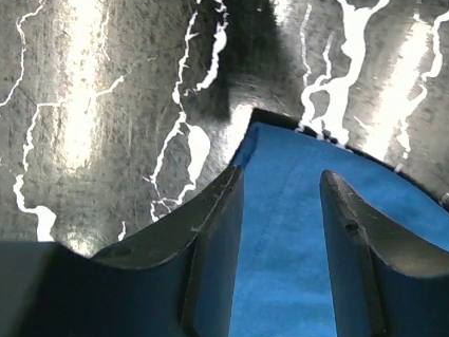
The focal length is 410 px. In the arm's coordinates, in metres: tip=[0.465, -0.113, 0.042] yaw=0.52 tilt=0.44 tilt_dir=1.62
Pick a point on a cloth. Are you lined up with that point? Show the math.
Cloth: at (282, 328)
Where the gripper would land: (269, 142)
Error right in the image ≈ 0.007 m
Error up in the image ≈ -0.123 m
Image right, in the arm's axes = (cos(yaw), sin(yaw)) = (cos(0.52), sin(0.52)) = (0.868, 0.497)
Image up, in the arm's axes = (-sin(yaw), cos(yaw)) = (-0.497, 0.868)
Move = error right · image right + error up · image up = 0.007 · (0.868, 0.497) + (-0.123) · (-0.497, 0.868) = (0.067, -0.103) m
Target = tip + move = (0.465, -0.113) + (0.067, -0.103) = (0.532, -0.216) m
Length of the move = √(0.067² + (-0.103)²) = 0.123 m
Lined up (within 0.02 m)? 0.123 ≥ 0.02, so no
